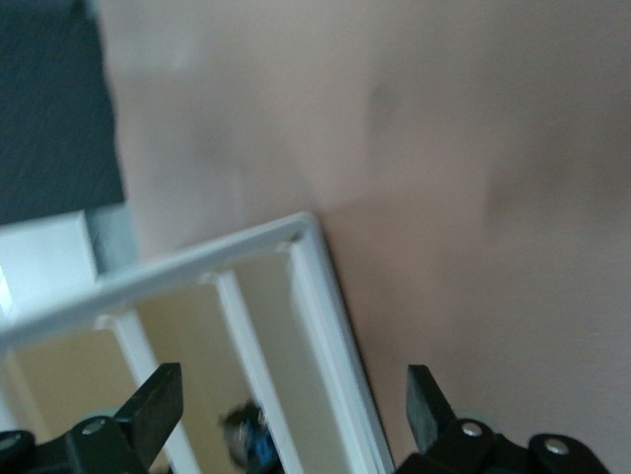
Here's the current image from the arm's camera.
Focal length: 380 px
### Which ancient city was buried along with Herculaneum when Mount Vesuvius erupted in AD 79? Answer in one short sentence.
The city was Pompeii.

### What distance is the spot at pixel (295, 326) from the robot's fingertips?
17.5 cm.

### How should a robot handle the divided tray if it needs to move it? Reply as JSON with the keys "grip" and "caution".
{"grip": "Hold it firmly by the outer rim", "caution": "Keep it level so that nothing inside slides or spills out"}

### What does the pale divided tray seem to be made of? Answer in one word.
Plastic

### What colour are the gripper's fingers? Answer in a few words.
They are black.

